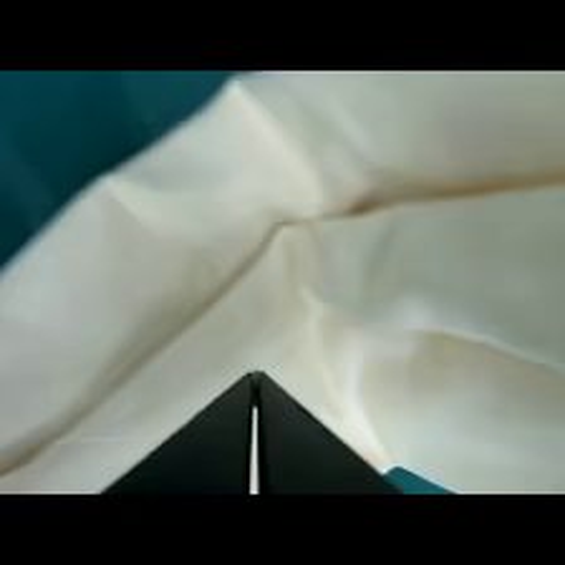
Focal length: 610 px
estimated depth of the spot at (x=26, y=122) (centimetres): 21
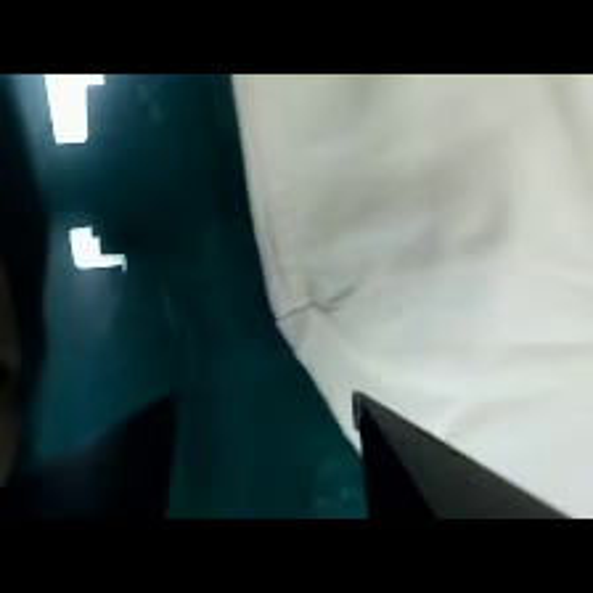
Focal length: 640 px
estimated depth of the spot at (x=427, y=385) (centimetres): 24
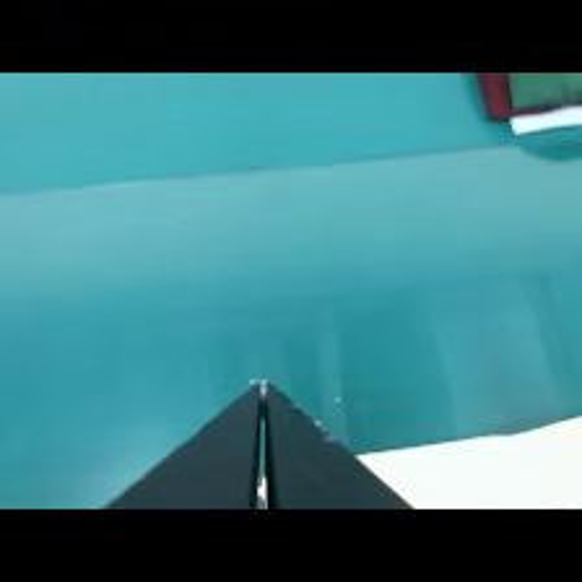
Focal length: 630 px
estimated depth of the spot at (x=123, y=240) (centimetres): 61
